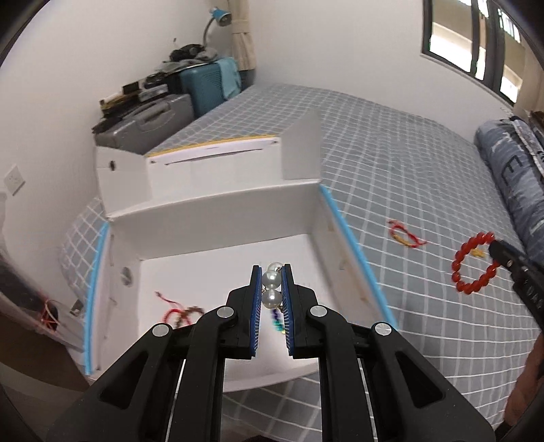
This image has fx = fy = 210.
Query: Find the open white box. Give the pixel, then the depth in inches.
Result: [221, 217], 12.1 in
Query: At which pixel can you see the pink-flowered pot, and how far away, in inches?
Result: No pink-flowered pot in view, so I can't say.
